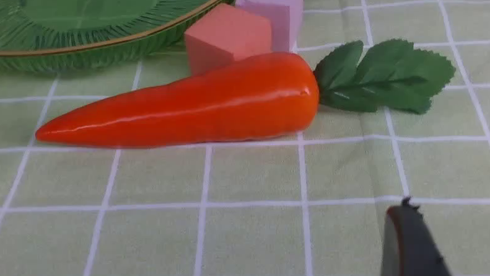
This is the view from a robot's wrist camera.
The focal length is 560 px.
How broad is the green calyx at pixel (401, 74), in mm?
32 millimeters.
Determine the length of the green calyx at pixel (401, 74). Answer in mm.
66 millimeters.
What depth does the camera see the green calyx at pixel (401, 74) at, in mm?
267 millimeters.
